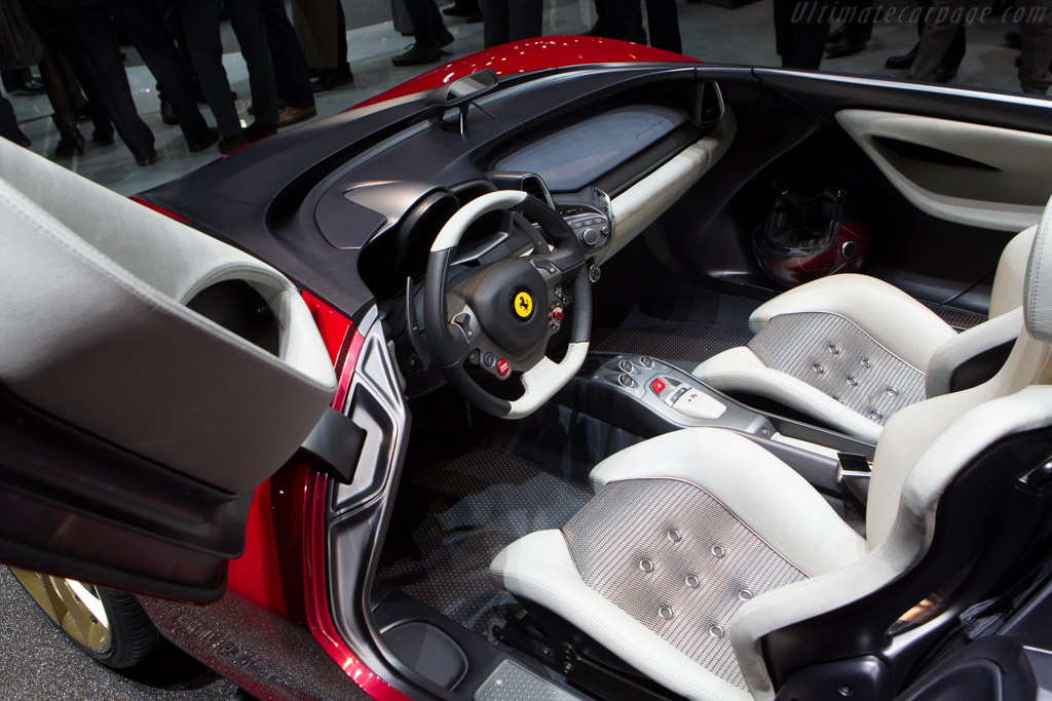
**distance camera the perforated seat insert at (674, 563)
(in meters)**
Approximately 1.939 m.

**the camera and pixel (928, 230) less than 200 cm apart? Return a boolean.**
false

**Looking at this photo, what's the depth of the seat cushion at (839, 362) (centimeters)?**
Looks like 239.1 cm.

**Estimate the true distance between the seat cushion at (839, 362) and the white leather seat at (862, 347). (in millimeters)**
roughly 71 mm

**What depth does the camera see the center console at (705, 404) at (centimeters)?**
About 232.9 cm.

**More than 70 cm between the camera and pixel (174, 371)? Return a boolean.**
true

